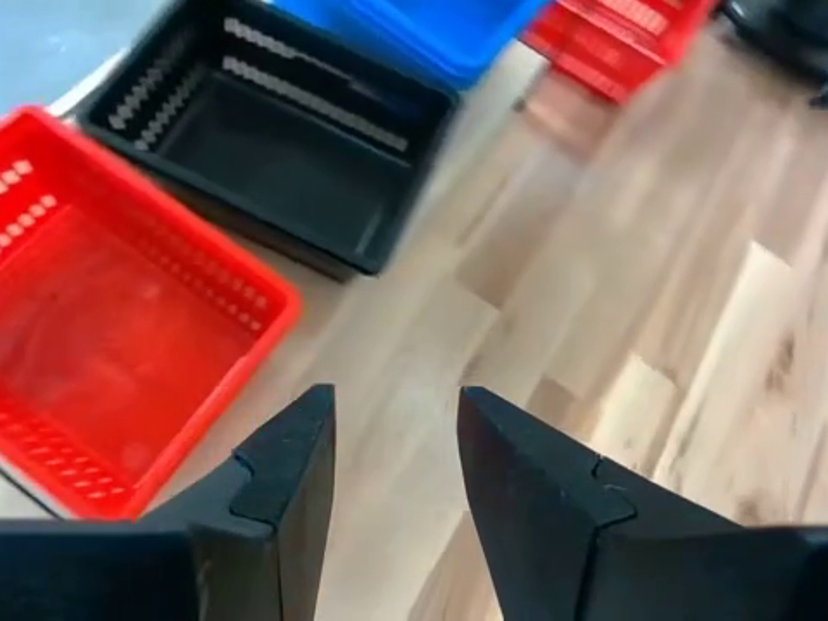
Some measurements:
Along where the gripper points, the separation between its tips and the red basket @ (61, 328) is 6.2 inches.
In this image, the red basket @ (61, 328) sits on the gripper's left.
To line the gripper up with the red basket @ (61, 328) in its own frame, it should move 6.1 inches left and 1.7 inches down.
